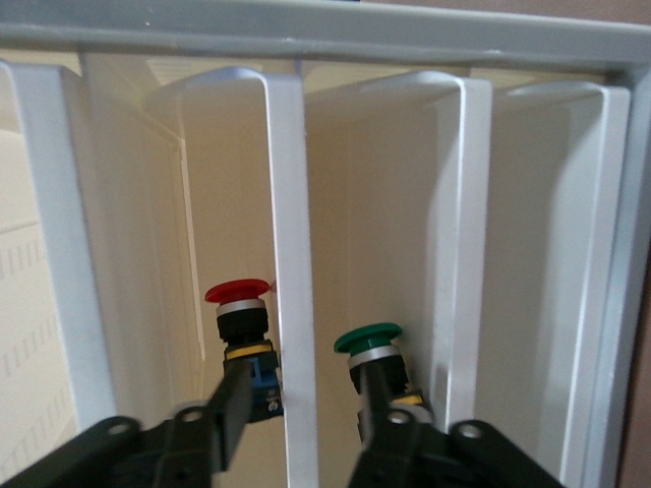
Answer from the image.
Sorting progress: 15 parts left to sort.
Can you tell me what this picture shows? Two black gripper arms reach toward a red-capped and a green-capped push button among pale, upright dividers.
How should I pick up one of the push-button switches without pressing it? Grip it by the sides of its body and keep pressure off the coloured cap.
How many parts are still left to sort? There are 15 parts left to sort.
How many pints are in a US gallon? Eight pints
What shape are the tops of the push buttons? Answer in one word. Round
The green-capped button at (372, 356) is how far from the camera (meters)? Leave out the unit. 0.200
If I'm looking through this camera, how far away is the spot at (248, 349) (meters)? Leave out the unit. 0.191
